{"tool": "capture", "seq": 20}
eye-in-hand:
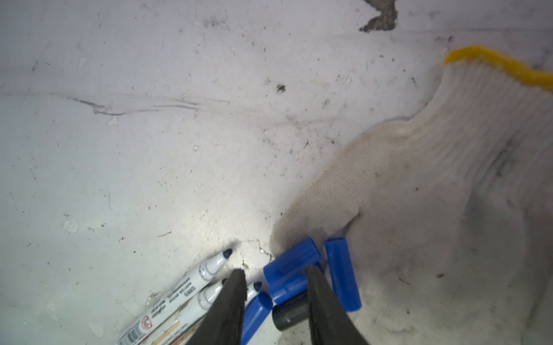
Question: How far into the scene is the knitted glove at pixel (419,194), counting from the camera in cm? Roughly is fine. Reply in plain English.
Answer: Somewhere near 11 centimeters.

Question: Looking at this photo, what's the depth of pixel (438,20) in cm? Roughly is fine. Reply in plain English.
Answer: 11 centimeters.

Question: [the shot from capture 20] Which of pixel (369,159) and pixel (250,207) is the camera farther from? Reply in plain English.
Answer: The more distant is pixel (250,207).

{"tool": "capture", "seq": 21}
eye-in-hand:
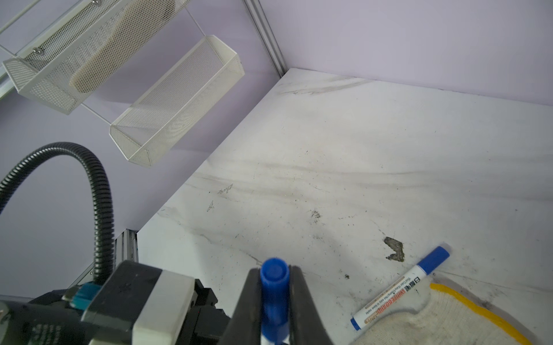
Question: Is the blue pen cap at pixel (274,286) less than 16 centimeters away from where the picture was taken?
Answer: yes

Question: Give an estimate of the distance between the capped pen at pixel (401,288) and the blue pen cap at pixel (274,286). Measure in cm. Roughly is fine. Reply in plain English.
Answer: It comes to 23 centimeters.

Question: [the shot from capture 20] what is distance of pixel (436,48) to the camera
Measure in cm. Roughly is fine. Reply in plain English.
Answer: 11 centimeters, roughly.

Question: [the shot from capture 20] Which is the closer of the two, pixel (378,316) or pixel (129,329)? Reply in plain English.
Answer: Pixel (378,316) is in front.

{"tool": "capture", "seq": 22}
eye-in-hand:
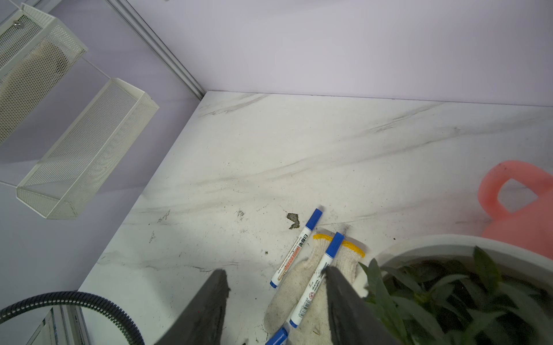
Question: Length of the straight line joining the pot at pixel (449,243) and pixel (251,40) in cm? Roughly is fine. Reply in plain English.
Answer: Just about 45 centimeters.

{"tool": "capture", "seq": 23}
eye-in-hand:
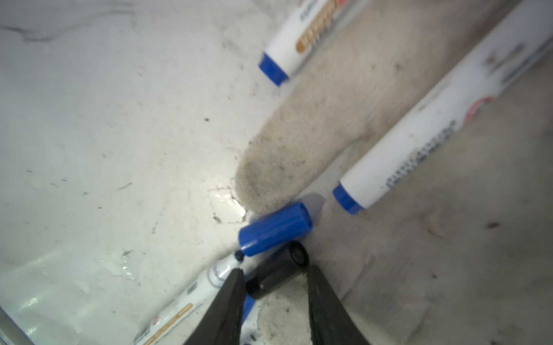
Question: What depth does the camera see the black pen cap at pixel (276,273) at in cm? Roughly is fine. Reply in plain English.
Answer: 9 centimeters or so.

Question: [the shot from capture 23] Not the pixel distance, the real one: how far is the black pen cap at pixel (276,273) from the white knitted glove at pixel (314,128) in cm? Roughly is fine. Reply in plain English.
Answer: I'd say 6 centimeters.

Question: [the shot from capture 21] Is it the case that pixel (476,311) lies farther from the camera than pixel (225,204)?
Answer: no

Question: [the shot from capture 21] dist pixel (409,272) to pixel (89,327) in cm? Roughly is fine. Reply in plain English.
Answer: Looks like 29 centimeters.

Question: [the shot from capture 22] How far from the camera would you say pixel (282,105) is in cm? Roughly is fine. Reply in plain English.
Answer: Pixel (282,105) sits about 50 centimeters away.

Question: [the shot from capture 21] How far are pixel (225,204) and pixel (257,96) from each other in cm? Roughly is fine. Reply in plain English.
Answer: Best guess: 39 centimeters.

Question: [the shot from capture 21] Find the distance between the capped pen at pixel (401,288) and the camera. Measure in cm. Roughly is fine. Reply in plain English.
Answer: 23 centimeters, roughly.

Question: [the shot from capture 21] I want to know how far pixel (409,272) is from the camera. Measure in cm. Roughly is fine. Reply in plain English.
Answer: It's about 23 centimeters away.

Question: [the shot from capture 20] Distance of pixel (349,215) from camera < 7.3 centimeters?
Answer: no

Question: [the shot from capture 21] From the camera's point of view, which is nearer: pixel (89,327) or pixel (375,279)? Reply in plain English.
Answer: Pixel (89,327) is closer to the camera.

